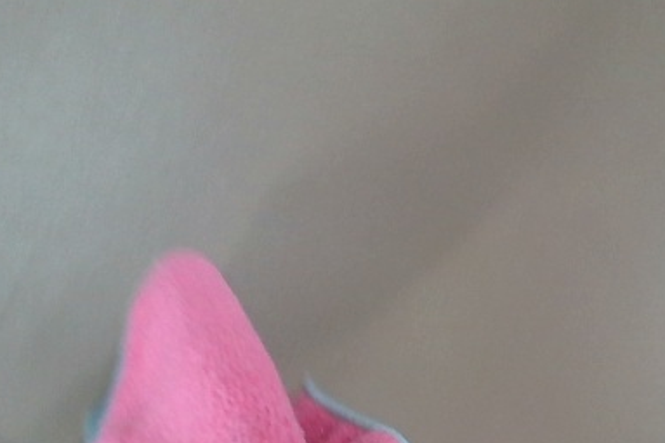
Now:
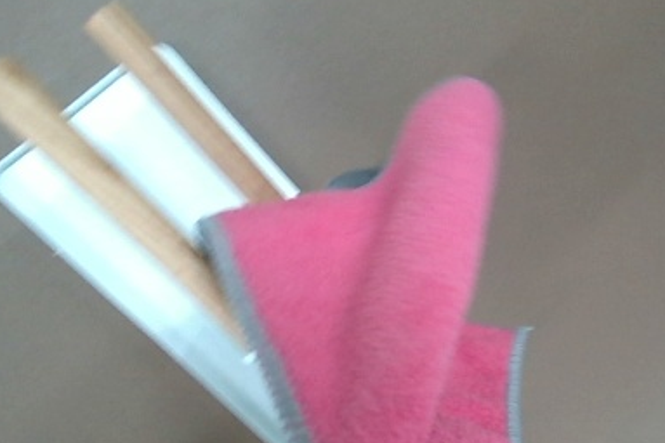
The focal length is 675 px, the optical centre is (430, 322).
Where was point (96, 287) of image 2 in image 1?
out of view
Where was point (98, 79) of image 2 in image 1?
out of view
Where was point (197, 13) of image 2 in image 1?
out of view
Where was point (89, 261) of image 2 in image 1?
out of view
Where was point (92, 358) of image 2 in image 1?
out of view
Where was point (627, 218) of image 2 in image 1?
out of view
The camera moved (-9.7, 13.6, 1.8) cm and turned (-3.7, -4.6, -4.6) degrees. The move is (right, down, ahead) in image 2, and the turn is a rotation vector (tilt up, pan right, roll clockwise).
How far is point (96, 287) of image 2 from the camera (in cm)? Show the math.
Same point in image 1: out of view, so can't triangulate
Depth ≈ 33.3 cm
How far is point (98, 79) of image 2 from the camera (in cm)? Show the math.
Same point in image 1: out of view, so can't triangulate
Depth ≈ 32.5 cm
